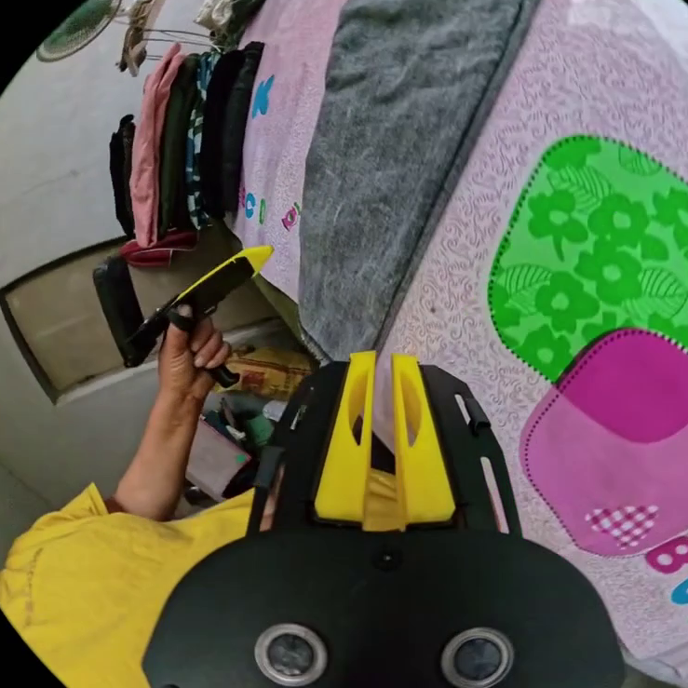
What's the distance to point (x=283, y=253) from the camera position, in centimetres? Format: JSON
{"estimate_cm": 35.5}

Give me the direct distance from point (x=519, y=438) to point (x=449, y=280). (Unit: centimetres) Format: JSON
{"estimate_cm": 11.4}

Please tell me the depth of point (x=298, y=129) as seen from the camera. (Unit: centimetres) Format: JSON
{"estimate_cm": 26.5}

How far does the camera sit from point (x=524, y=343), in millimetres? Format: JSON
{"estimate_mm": 124}

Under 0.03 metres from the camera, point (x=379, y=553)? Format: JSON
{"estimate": false}

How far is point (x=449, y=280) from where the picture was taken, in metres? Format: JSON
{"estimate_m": 0.152}

